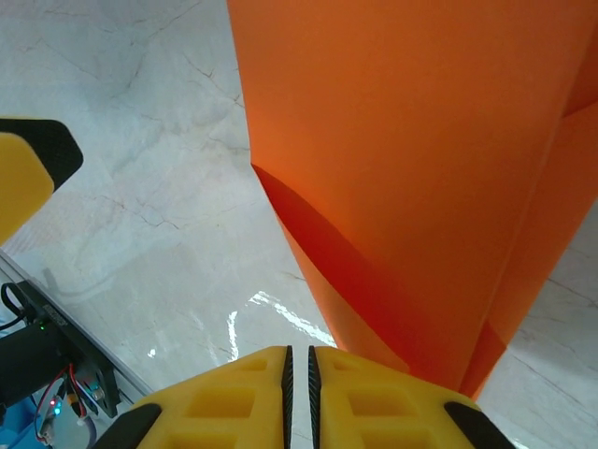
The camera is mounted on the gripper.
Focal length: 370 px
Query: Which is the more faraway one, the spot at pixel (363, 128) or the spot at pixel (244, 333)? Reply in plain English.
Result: It's the spot at pixel (244, 333).
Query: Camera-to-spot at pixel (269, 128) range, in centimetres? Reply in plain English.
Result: 12.1 cm or so.
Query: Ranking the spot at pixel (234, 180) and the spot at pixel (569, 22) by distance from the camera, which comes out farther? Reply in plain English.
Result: Probably the spot at pixel (234, 180).
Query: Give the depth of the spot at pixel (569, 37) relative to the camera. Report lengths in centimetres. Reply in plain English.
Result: Approximately 6.7 cm.
